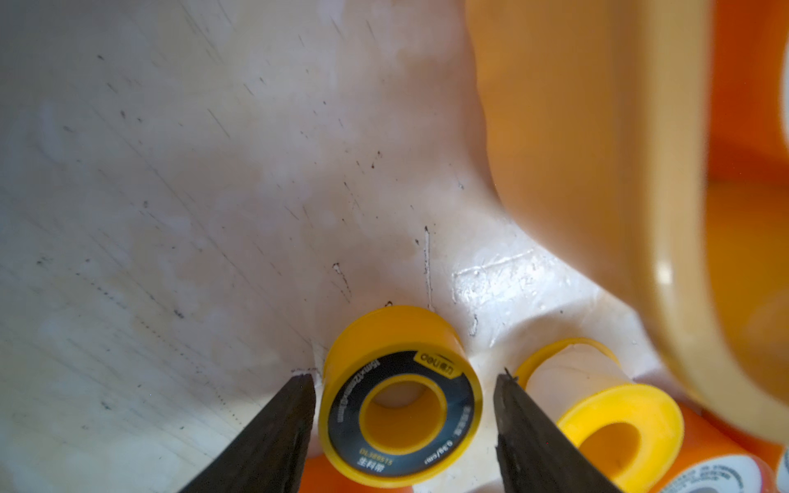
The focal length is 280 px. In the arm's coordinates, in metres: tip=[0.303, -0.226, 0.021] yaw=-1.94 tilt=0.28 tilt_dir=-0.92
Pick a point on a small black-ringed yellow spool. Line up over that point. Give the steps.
Small black-ringed yellow spool: at (401, 401)
Spot straight below the gripper: (396, 394)
Offset right in the image ≈ 0.001 m
Offset up in the image ≈ -0.004 m
Image right, in the arm's axes = (cos(yaw), sin(yaw)) = (cos(-1.94), sin(-1.94)) = (-0.361, -0.933)
Image up, in the arm's axes = (-sin(yaw), cos(yaw)) = (0.933, -0.361)
Move = offset right × image right + offset up × image up = 0.001 × (-0.361, -0.933) + (-0.004) × (0.933, -0.361) = (-0.004, 0.001) m
New position = tip + move = (0.303, -0.226) + (-0.004, 0.001) = (0.299, -0.225) m
Length of the move = √((-0.004)² + 0.001²) = 0.004 m
Lined up to begin with (within 0.02 m)? 0.004 < 0.02, so yes
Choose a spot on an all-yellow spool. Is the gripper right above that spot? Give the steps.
All-yellow spool: at (598, 406)
Spot straight below the gripper: (396, 394)
Offset right in the image ≈ 0.061 m
Offset up in the image ≈ 0.002 m
Image right, in the arm's axes = (cos(yaw), sin(yaw)) = (cos(-1.94), sin(-1.94)) = (-0.361, -0.933)
Image up, in the arm's axes = (-sin(yaw), cos(yaw)) = (0.933, -0.361)
Move = offset right × image right + offset up × image up = 0.061 × (-0.361, -0.933) + 0.002 × (0.933, -0.361) = (-0.020, -0.058) m
New position = tip + move = (0.303, -0.226) + (-0.020, -0.058) = (0.283, -0.284) m
Length of the move = √((-0.020)² + (-0.058)²) = 0.061 m
Lined up (within 0.02 m)? 0.061 ≥ 0.02, so no
